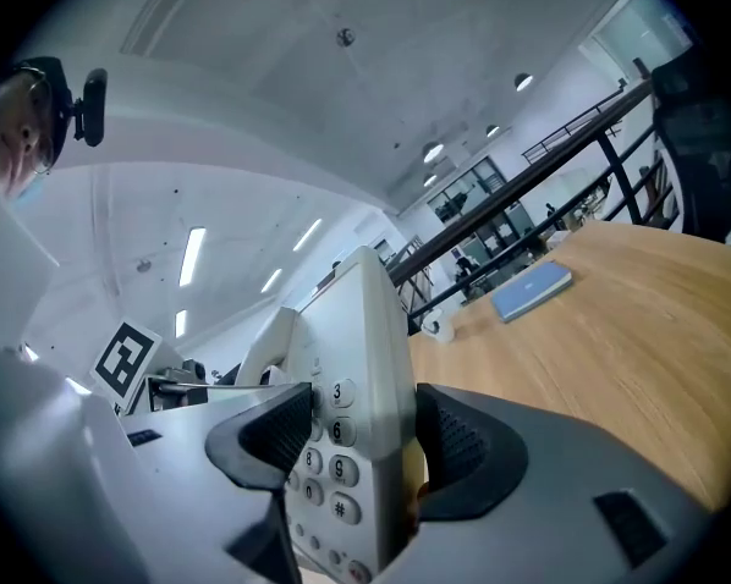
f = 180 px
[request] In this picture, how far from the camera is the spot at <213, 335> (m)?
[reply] 3.97 m
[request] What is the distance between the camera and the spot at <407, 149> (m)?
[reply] 3.76 m
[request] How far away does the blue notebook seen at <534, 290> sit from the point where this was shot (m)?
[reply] 0.38 m
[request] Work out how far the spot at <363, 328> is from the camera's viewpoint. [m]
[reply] 0.09 m
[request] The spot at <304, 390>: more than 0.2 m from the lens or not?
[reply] no
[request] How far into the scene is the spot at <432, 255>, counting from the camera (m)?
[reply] 0.74 m
